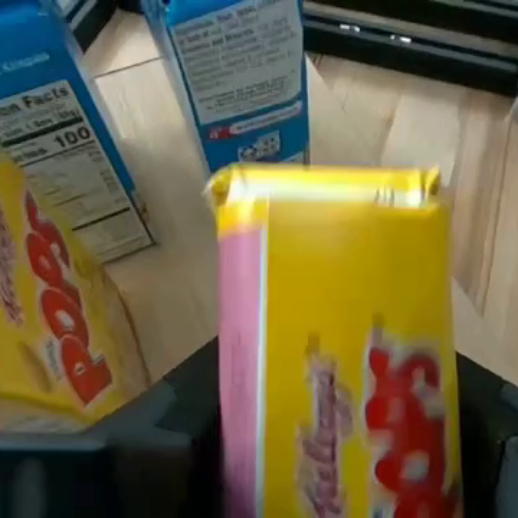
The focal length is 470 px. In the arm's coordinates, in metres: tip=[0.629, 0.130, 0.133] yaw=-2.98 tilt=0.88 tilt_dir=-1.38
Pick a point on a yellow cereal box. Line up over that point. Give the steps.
Yellow cereal box: at (340, 346)
Where the gripper would land: (325, 343)
Offset right in the image ≈ 0.000 m
Offset up in the image ≈ -0.017 m
Image right, in the arm's axes = (cos(yaw), sin(yaw)) = (cos(-2.98), sin(-2.98)) = (-0.987, -0.161)
Image up, in the arm's axes = (-sin(yaw), cos(yaw)) = (0.161, -0.987)
Move = offset right × image right + offset up × image up = 0.000 × (-0.987, -0.161) + (-0.017) × (0.161, -0.987) = (-0.003, 0.017) m
New position = tip + move = (0.629, 0.130) + (-0.003, 0.017) = (0.626, 0.147) m
Distance to move = √((-0.003)² + 0.017²) = 0.017 m
Lined up before the move (within 0.02 m)? 0.017 < 0.02, so yes
